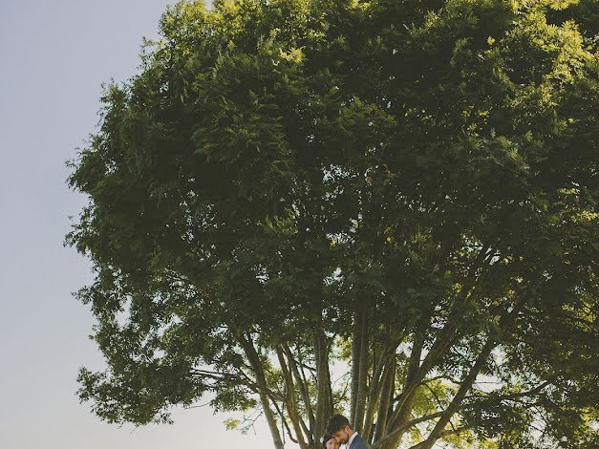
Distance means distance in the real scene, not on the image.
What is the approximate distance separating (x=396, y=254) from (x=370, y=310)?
0.93m

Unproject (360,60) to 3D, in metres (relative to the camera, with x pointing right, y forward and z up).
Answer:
(0.98, 9.29, 2.61)

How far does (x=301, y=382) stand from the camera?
1097 centimetres

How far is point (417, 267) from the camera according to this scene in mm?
8067

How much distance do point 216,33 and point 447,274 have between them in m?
5.40

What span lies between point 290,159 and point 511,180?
306cm

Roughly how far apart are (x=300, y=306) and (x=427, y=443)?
442cm

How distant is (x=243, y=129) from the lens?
7.81m

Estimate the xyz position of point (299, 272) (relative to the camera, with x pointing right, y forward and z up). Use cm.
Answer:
(0, 807, -67)

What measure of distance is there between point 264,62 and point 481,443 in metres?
8.06

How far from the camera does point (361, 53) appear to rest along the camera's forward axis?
9.15 metres

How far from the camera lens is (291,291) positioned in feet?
25.9

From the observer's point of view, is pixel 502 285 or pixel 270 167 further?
pixel 502 285

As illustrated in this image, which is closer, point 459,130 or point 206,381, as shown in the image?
point 459,130

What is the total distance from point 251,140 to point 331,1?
3.20 meters

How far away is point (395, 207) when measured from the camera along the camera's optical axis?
925 centimetres

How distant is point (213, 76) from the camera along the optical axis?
8.18 m

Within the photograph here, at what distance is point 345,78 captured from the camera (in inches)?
359

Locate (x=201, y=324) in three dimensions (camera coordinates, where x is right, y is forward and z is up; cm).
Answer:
(-152, 915, -155)

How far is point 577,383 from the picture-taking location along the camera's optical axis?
28.9 feet

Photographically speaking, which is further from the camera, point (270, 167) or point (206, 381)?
point (206, 381)
